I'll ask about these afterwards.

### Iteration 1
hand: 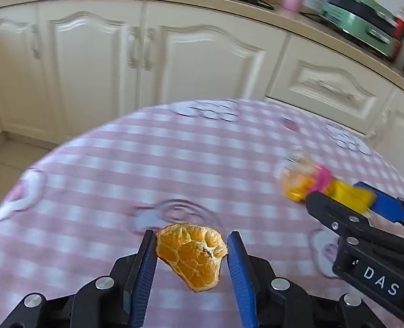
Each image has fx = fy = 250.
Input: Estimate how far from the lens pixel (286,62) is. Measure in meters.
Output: 0.632

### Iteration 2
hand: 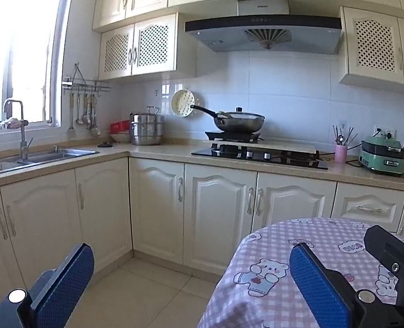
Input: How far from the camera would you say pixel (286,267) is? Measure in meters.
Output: 0.463

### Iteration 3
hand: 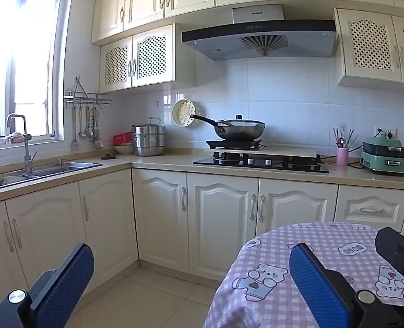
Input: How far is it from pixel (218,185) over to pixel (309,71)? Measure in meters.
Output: 1.035
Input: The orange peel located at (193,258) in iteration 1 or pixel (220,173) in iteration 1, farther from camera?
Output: pixel (220,173) in iteration 1

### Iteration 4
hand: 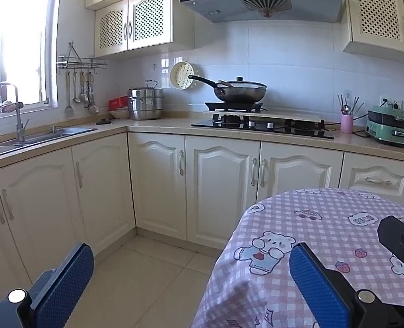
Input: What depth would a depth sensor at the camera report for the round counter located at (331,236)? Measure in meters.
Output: 0.434
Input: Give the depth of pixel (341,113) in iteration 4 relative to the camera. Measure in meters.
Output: 1.314
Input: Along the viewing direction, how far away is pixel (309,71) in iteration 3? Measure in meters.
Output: 1.522
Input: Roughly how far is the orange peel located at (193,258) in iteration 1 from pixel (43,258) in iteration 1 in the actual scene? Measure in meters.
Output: 0.098
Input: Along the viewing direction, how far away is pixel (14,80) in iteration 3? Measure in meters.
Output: 1.252
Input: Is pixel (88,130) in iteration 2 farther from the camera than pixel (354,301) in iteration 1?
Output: yes
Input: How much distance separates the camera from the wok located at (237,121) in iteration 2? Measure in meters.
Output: 1.418
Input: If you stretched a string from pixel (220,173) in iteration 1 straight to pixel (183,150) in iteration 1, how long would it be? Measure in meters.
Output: 0.038
